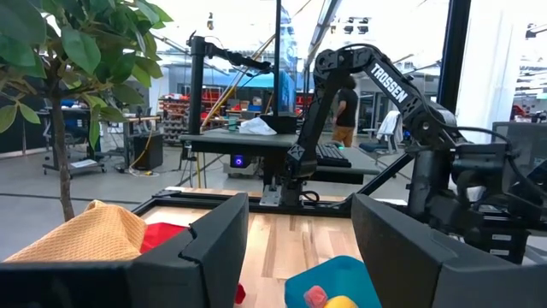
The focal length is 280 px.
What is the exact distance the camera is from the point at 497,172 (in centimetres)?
39.4

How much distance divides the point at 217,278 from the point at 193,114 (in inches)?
40.65

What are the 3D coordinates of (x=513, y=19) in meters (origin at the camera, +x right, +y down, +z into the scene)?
(2.188, -1.217, 2.529)

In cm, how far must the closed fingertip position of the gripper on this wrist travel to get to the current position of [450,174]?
44.3

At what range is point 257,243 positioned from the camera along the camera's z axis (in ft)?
1.833

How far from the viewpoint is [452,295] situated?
0.177 ft

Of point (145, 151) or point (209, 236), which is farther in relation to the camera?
point (145, 151)

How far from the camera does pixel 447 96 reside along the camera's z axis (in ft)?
1.965

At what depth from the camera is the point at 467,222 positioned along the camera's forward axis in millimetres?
410

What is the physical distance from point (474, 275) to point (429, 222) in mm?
458

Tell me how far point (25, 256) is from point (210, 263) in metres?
0.306

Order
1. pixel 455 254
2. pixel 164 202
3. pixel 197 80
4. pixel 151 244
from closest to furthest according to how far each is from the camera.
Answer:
pixel 455 254 < pixel 151 244 < pixel 164 202 < pixel 197 80

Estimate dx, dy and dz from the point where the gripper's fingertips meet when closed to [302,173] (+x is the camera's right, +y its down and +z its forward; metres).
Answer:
(0.056, 0.035, 0.587)

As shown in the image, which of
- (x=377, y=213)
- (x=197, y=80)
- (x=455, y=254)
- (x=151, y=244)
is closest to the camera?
(x=455, y=254)

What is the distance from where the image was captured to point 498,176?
394 millimetres

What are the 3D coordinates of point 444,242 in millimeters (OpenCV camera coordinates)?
(40, 22, 66)

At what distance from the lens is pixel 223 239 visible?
7.2 cm

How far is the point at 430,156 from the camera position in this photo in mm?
462

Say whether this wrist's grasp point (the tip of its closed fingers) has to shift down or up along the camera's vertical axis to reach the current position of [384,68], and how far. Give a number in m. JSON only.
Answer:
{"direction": "up", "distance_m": 0.178}

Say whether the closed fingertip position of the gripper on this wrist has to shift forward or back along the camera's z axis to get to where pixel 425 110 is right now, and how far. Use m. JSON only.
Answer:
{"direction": "forward", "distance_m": 0.345}

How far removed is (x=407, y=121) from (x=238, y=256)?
0.468 metres

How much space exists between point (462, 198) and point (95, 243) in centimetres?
48.4

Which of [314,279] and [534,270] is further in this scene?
[314,279]

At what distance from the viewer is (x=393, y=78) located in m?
0.508

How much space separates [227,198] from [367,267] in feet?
2.384

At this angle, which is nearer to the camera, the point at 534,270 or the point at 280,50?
the point at 534,270

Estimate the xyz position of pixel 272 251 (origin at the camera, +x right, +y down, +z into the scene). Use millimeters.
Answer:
(-7, 191, 531)
